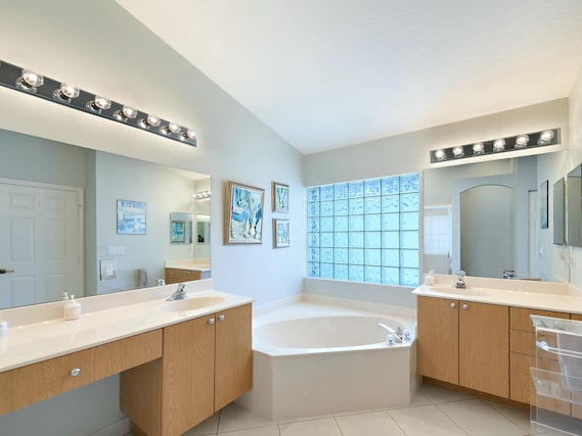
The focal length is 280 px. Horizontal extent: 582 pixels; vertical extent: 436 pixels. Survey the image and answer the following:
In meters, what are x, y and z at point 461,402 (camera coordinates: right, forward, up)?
(1.37, 2.21, -1.48)

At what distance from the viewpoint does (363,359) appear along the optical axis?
2139 mm

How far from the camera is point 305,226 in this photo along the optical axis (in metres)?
3.97

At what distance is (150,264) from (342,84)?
2.18 metres

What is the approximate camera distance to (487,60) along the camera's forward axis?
1975 mm

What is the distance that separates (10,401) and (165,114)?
1921 mm

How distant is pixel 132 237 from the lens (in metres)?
2.03

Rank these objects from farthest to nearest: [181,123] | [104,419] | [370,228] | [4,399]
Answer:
[370,228], [181,123], [104,419], [4,399]

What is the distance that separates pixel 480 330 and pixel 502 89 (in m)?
1.95

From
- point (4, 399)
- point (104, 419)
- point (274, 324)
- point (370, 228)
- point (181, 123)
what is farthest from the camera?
point (370, 228)

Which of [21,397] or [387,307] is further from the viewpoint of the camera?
[387,307]

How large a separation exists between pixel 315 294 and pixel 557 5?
335 centimetres

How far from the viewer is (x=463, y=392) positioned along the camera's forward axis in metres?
2.33

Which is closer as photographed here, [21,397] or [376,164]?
[21,397]

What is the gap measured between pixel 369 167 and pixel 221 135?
1.78 m

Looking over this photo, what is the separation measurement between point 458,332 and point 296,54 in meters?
2.52

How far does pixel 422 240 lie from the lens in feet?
9.86

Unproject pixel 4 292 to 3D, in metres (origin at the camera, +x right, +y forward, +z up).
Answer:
(-1.49, 1.47, -0.39)

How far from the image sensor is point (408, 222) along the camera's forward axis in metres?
3.24

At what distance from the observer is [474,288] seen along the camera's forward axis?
2.59 metres

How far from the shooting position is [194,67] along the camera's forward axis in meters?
2.46

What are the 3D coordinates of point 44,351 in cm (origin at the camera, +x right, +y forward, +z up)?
(-104, 118, -56)

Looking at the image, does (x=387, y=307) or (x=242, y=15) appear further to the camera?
(x=387, y=307)
